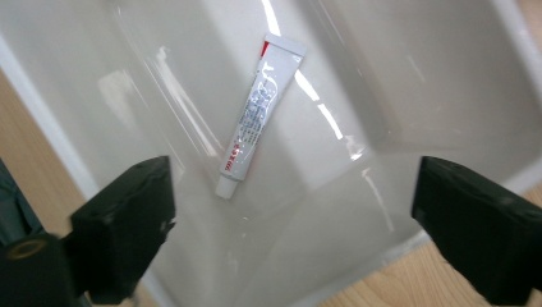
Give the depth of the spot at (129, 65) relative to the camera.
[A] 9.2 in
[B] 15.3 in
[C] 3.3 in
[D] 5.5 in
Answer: [A]
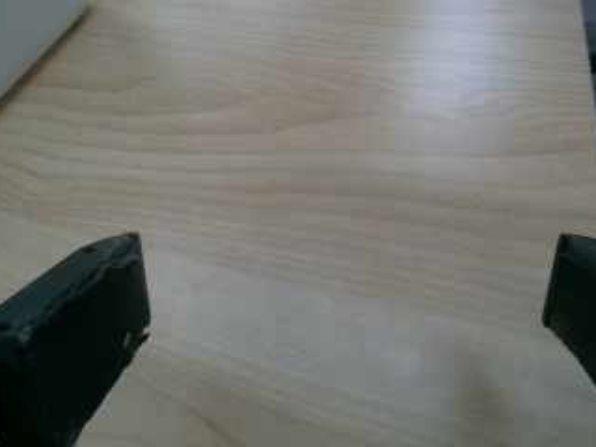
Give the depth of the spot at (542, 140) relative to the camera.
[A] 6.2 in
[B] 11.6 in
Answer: [A]
